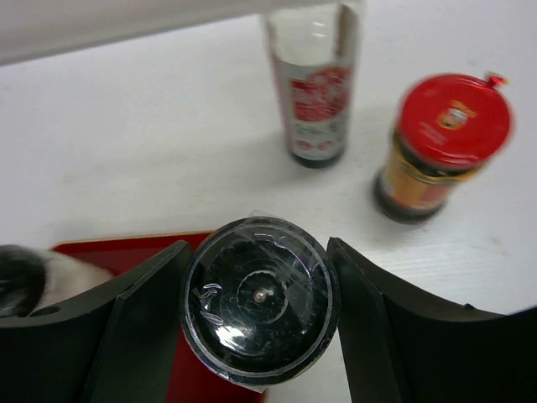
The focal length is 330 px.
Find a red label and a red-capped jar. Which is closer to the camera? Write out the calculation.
Red label: pixel (320, 96), depth ≈ 24.0 cm
Red-capped jar: pixel (454, 125), depth ≈ 19.8 cm
Compare the depths: 19.8 < 24.0
Closer: red-capped jar
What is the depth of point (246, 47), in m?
0.426
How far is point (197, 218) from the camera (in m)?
0.353
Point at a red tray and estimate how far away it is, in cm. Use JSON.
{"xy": [193, 384], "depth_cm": 29.4}
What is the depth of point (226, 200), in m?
0.355
